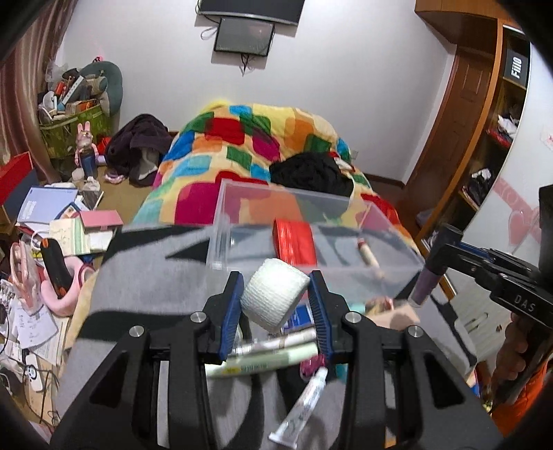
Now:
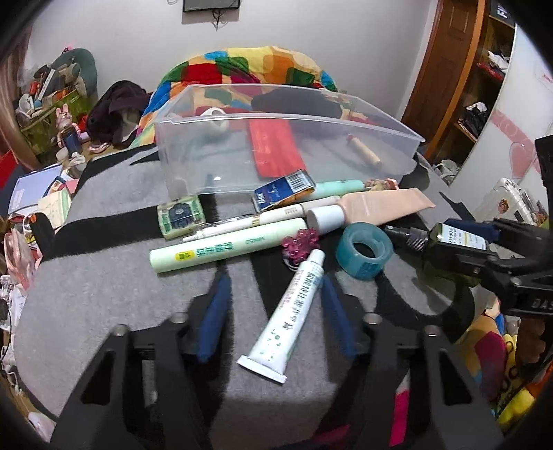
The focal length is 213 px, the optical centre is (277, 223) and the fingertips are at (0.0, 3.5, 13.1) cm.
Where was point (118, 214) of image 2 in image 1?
[161, 314]
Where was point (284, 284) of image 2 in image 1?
[298, 392]
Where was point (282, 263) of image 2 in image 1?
[298, 376]
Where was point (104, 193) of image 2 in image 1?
[141, 285]
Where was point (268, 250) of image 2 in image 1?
[289, 367]
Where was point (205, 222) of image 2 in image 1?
[242, 338]
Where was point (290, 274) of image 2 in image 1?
[303, 384]
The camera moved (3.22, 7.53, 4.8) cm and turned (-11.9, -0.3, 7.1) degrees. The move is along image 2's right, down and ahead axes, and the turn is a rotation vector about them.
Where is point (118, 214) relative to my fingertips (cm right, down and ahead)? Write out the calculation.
In image 1: (161, 314)
Lens distortion: too large to triangulate
Depth by eye ≈ 14.9 cm
Right of the camera ≈ -14.0 cm
Down from the camera ≈ -0.8 cm
Offset = (right, down, depth) − fingertips = (-14.0, -0.8, 14.9) − (0.0, 3.5, 13.1) = (-14.0, -4.3, 1.8) cm
Is that point where the fingertips would close? no
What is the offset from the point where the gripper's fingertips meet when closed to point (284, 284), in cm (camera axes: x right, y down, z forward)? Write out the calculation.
In image 1: (298, 392)
Lens distortion: too large to triangulate
Depth by eye ≈ 12.9 cm
Right of the camera = (x − centre x) × depth ÷ focal length = (284 − 277) × 12.9 ÷ 213 = 0.4 cm
Down from the camera = (y − centre y) × depth ÷ focal length = (284 − 223) × 12.9 ÷ 213 = 3.7 cm
Offset = (right, down, depth) − fingertips = (0.4, 3.7, 12.9) − (0.0, 3.5, 13.1) = (0.4, 0.2, -0.2) cm
Is that point where the fingertips would close? yes
